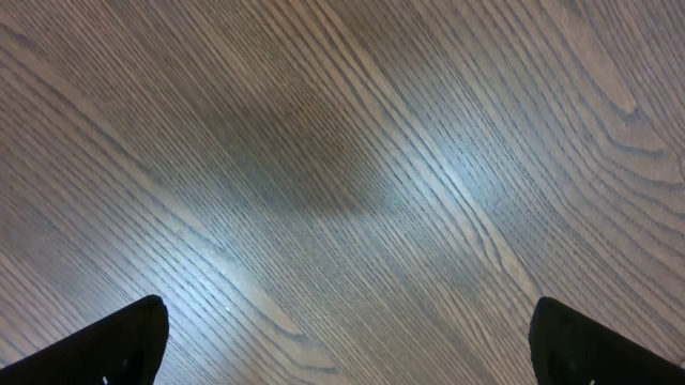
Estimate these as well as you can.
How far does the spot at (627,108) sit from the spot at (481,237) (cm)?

13.0 centimetres

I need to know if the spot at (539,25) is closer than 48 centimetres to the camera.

yep

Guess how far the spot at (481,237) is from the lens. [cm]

24.9 centimetres

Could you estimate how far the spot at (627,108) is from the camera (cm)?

23.1 centimetres

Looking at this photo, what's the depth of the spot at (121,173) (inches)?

9.3 inches

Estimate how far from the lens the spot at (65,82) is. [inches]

8.8 inches

